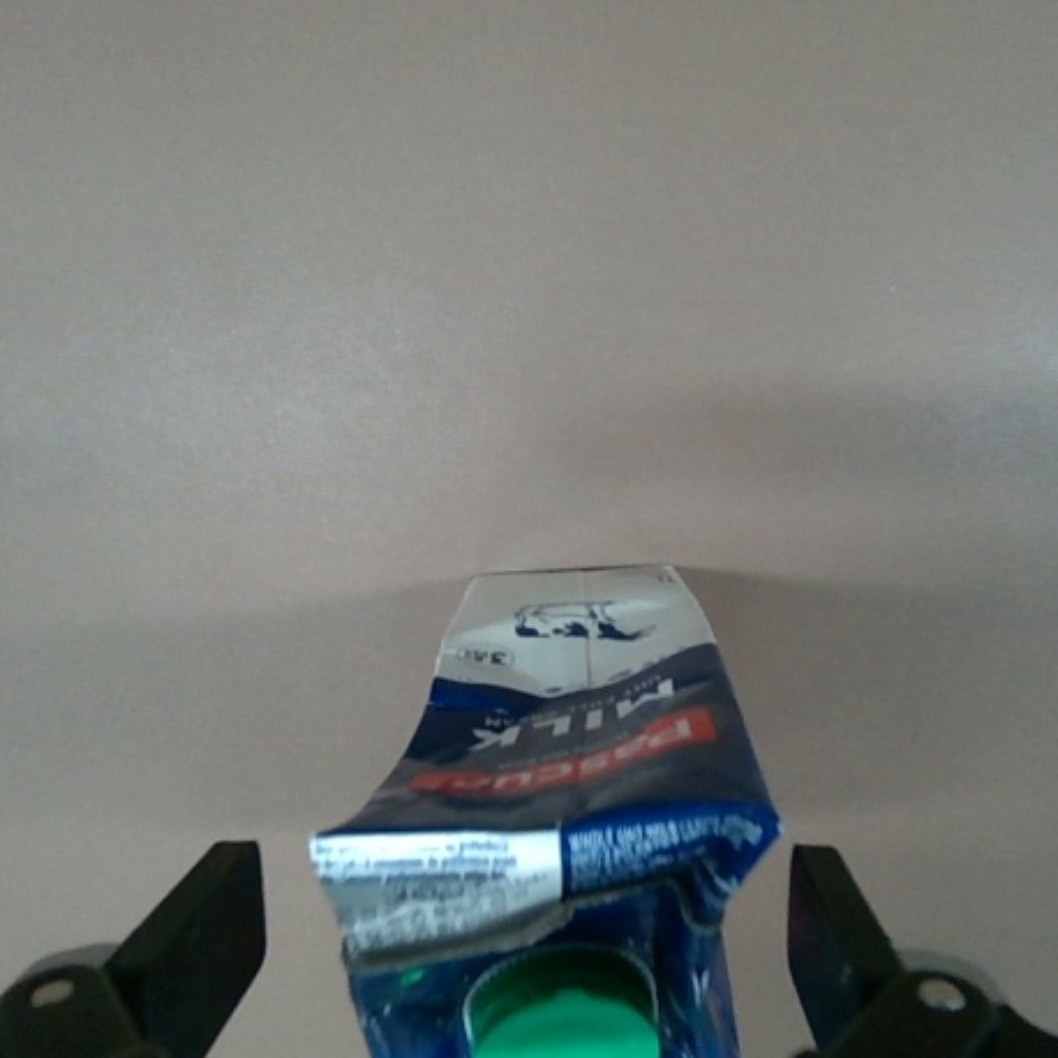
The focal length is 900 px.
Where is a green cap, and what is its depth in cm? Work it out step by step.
Pixel: (562, 1017)
Edges: (467, 1026), (654, 1026)
Apparent size = 654 − 467 = 187 px
Real size ≈ 2.9 cm
Depth = focal length × real size ÷ apparent size = 900 × 2.9 ÷ 187 = 14.0 cm
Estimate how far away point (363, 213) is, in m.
0.295
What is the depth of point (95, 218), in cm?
29.5
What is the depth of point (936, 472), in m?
0.308
